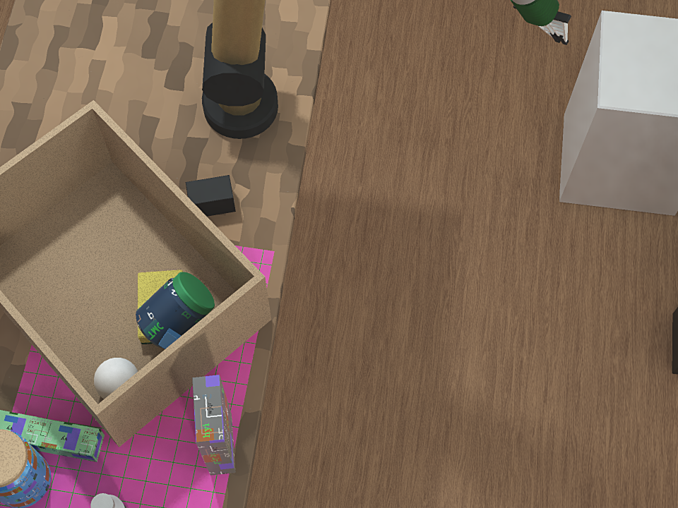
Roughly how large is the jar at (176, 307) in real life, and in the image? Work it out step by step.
Actual span: about 11.3 cm
Edge pixels: (145, 336), (202, 284)
Span in pixels = sqrt((202 - 145)^2 + (336 - 284)^2) = 77 px
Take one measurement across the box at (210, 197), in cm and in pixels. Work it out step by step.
Actual span: about 5.9 cm
Edge pixels: (207, 179), (213, 214)
Span in pixels = sqrt((213 - 207)^2 + (214 - 179)^2) = 36 px
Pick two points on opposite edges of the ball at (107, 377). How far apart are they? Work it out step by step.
Actual span: about 6.0 cm
Edge pixels: (95, 387), (128, 360)
Span in pixels = sqrt((128 - 95)^2 + (387 - 360)^2) = 43 px
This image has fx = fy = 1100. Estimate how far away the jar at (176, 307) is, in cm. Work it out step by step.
Depth = focal length * actual span / span in pixels = 1100 * 11.3 / 77 = 161.4 cm
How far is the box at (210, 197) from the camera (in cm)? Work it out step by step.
Depth = focal length * actual span / span in pixels = 1100 * 5.9 / 36 = 180.3 cm
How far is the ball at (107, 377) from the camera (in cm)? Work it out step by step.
Depth = focal length * actual span / span in pixels = 1100 * 6.0 / 43 = 153.5 cm
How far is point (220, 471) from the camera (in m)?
1.60
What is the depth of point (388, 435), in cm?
251.3
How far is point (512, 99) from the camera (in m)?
2.89
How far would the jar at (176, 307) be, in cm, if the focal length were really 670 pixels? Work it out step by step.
Depth = focal length * actual span / span in pixels = 670 * 11.3 / 77 = 98.3 cm
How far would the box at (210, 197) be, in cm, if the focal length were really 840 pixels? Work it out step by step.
Depth = focal length * actual span / span in pixels = 840 * 5.9 / 36 = 137.7 cm
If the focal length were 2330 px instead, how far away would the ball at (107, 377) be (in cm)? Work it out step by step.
Depth = focal length * actual span / span in pixels = 2330 * 6.0 / 43 = 325.1 cm
